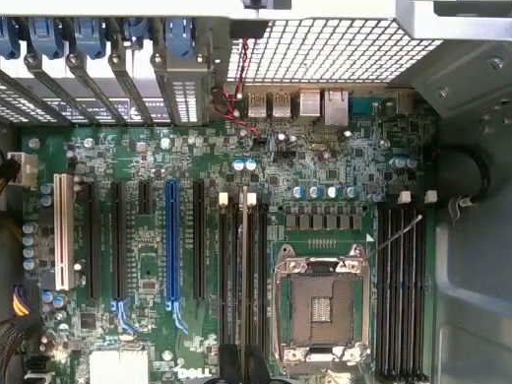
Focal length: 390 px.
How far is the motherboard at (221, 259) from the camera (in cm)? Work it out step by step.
Physical span ≈ 31.7 cm
Endpoints: (24, 265), (433, 253)
Apparent span = √((433 - 24)² + (265 - 253)²) = 409 px
Depth = focal length · physical span / apparent span = 390 · 31.7 / 409 = 30.2 cm
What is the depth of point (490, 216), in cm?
25.0
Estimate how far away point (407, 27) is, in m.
0.159
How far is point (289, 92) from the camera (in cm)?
27.5
